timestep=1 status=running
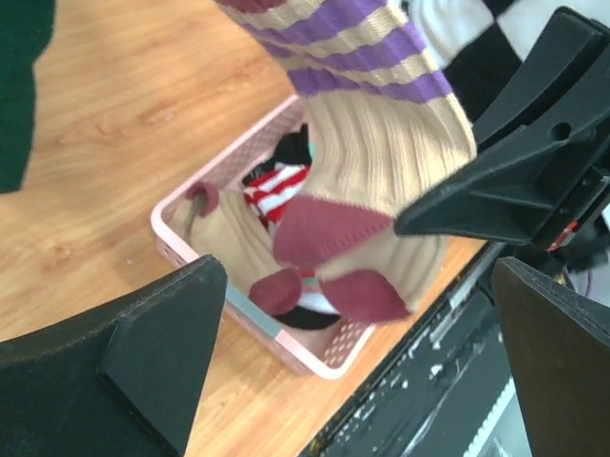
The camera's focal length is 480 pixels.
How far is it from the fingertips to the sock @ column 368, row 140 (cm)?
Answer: Roughly 6.8 cm.
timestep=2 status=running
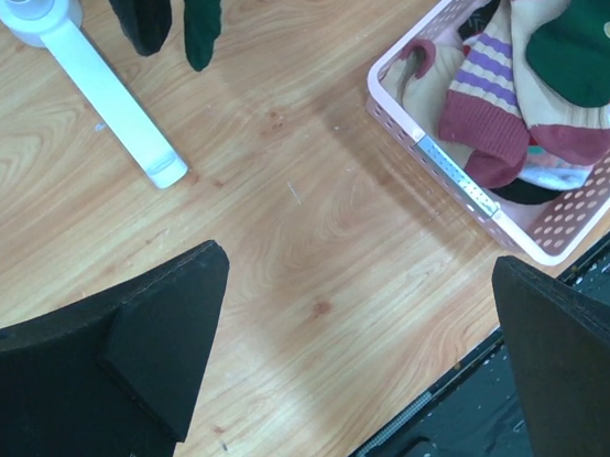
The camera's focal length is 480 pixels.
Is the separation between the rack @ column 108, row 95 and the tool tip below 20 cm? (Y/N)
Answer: N.
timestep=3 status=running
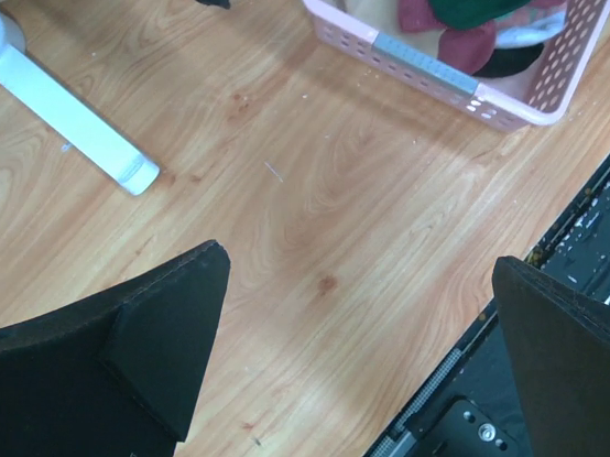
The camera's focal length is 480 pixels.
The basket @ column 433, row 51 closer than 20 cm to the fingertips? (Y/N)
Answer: N.
